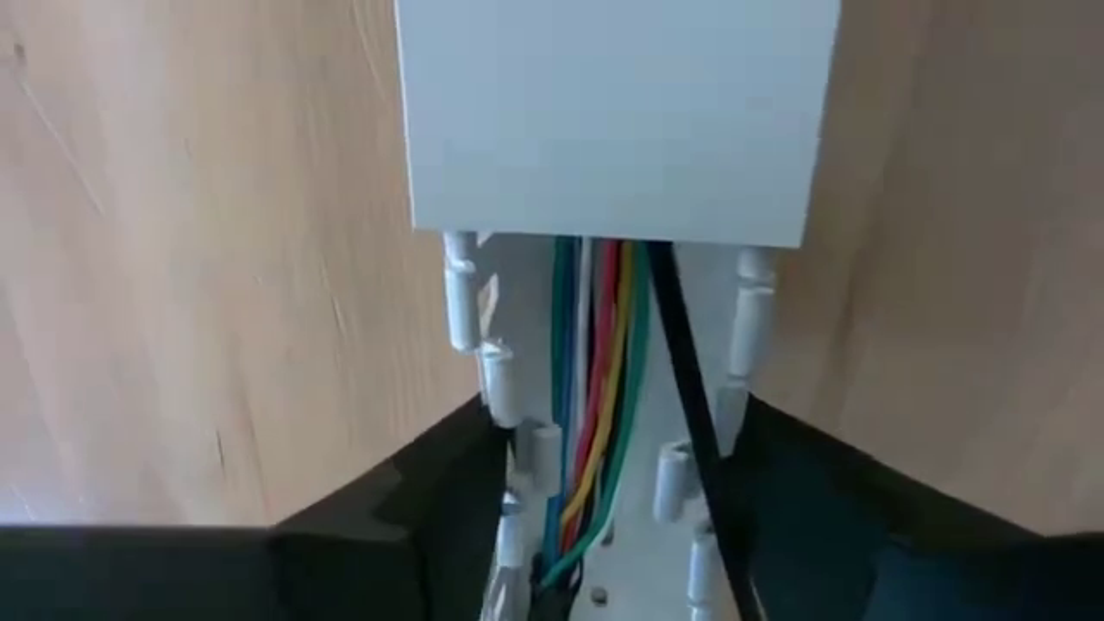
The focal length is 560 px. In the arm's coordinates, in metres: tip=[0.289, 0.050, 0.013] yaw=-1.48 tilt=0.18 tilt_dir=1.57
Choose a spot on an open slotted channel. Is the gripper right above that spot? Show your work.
Open slotted channel: pixel (501, 373)
Spot straight below the gripper: (608, 412)
Error right in the picture: about -0.015 m
Error up in the picture: about 0.017 m
Picture right, in the arm's axes = (cos(yaw), sin(yaw)) = (cos(-1.48), sin(-1.48)) = (0.091, -0.996)
Picture up, in the arm's axes = (-sin(yaw), cos(yaw)) = (0.996, 0.091)
Move = error right * picture right + error up * picture up = -0.015 * (0.091, -0.996) + 0.017 * (0.996, 0.091) = (0.016, 0.016) m
New position = tip + move = (0.289, 0.050) + (0.016, 0.016) = (0.305, 0.066) m
Distance to move = sqrt(0.016^2 + 0.016^2) = 0.023 m
Lined up (within 0.02 m)? 0.023 >= 0.02, so no
